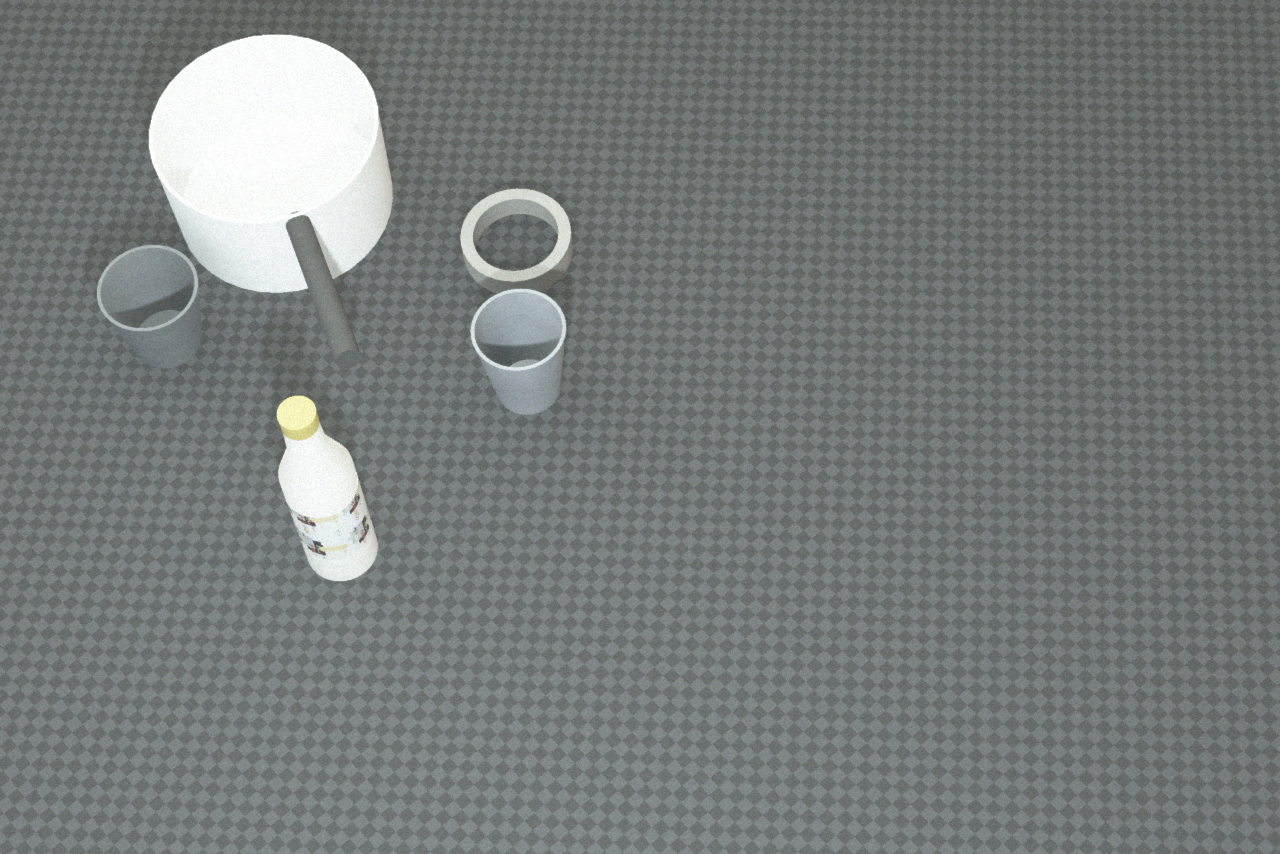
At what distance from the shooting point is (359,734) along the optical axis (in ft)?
7.08

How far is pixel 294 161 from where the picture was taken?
2433 mm

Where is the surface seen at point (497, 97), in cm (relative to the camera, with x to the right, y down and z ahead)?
(-13.1, -30.3, 246.1)

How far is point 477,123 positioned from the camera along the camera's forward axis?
244.7 centimetres

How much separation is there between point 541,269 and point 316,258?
211 mm

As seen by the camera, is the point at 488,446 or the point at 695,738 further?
the point at 488,446

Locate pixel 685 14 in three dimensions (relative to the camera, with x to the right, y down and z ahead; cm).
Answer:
(4.2, -38.5, 249.6)

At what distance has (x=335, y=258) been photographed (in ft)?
7.71

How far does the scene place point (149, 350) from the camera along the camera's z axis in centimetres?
229.8

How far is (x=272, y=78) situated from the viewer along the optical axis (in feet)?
7.91

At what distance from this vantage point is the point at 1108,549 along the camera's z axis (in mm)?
2201

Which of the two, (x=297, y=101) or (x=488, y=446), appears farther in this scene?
(x=297, y=101)

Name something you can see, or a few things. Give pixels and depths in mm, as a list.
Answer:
- cup [153, 304]: 2352 mm

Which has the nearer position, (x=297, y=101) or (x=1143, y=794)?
(x=1143, y=794)

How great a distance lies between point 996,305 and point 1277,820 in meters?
0.51

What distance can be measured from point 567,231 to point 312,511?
15.37 inches

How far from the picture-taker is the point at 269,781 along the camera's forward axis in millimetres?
2141

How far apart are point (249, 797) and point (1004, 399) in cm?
71.3
